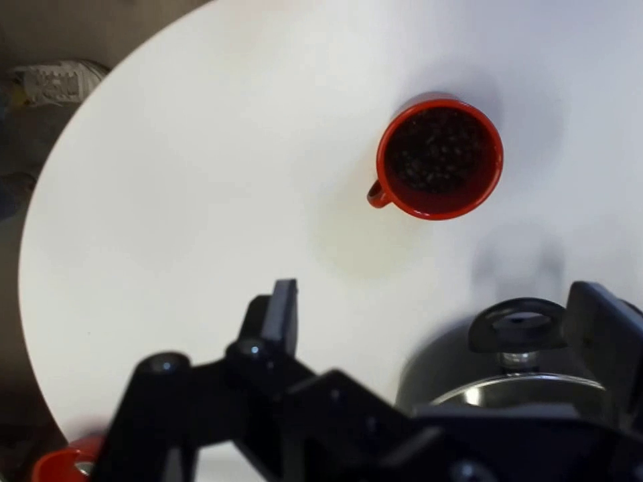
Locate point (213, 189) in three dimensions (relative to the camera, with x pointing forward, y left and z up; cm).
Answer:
(49.6, 10.7, 5.1)

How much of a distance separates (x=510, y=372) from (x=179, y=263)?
35.3 centimetres

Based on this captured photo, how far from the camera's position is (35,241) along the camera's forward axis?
1.853 ft

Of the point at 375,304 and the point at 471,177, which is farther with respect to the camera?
the point at 375,304

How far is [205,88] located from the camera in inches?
17.75

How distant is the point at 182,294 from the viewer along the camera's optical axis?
1.851ft

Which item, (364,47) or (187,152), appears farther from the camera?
(187,152)

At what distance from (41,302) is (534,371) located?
55.7 cm

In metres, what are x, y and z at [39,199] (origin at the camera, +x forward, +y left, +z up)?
(0.536, 0.301, 0.044)

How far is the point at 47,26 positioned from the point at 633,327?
132.1cm

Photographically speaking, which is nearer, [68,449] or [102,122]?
[102,122]

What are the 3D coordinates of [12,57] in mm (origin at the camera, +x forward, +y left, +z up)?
(1169, 720, 428)

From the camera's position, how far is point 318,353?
22.45 inches

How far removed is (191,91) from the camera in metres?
0.45

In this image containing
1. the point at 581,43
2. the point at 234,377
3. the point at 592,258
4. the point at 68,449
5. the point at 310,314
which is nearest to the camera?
the point at 234,377

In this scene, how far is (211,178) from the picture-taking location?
1.609 feet

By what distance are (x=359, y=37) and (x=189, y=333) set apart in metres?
0.38

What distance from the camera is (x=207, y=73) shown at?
0.44 m

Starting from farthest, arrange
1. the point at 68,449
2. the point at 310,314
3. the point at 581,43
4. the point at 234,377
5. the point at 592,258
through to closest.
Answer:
the point at 68,449, the point at 310,314, the point at 592,258, the point at 581,43, the point at 234,377

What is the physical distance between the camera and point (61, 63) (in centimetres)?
106.0

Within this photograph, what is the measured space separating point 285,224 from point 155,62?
190mm

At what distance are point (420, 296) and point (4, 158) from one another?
120.9cm

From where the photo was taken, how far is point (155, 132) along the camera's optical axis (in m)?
0.48
